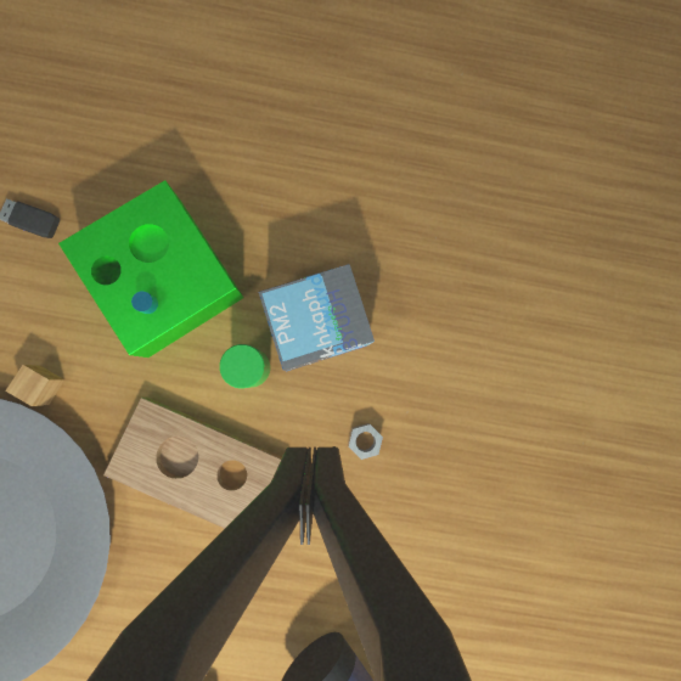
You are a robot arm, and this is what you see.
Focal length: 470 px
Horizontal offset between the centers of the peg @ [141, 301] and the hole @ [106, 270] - 4.1 centimetres
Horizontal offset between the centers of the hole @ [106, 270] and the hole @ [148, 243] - 3.8 centimetres
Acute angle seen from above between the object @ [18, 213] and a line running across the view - 20 degrees
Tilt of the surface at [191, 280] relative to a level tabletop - 0 degrees
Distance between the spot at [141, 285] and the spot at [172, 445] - 13.4 centimetres
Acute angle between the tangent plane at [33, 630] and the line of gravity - 73 degrees
